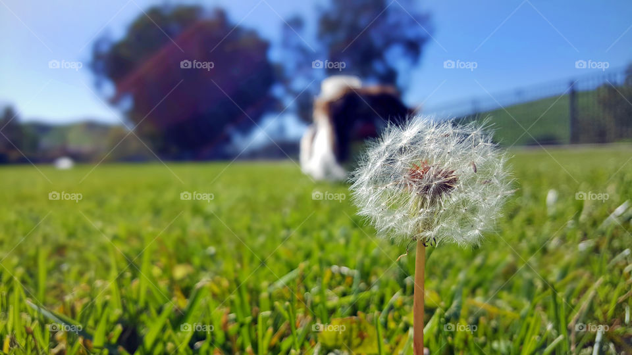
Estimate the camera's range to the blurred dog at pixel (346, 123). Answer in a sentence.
In this image, the depth of the blurred dog at pixel (346, 123) is roughly 134.6 cm.
